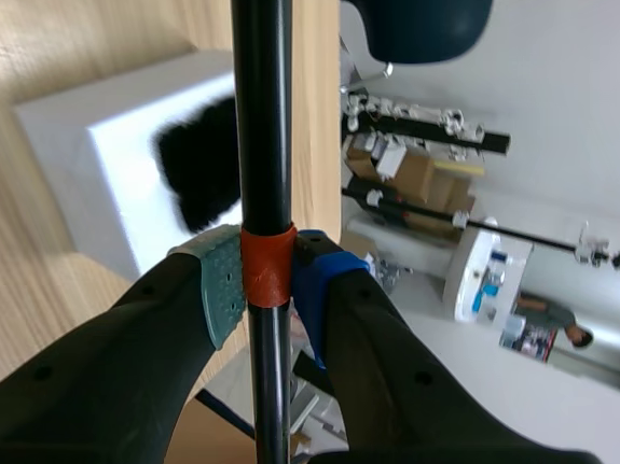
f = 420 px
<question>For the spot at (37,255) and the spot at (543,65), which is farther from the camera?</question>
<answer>the spot at (543,65)</answer>
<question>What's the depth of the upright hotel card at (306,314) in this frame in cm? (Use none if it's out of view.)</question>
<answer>none</answer>
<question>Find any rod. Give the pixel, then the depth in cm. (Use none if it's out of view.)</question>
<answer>(261,104), 9.7 cm</answer>
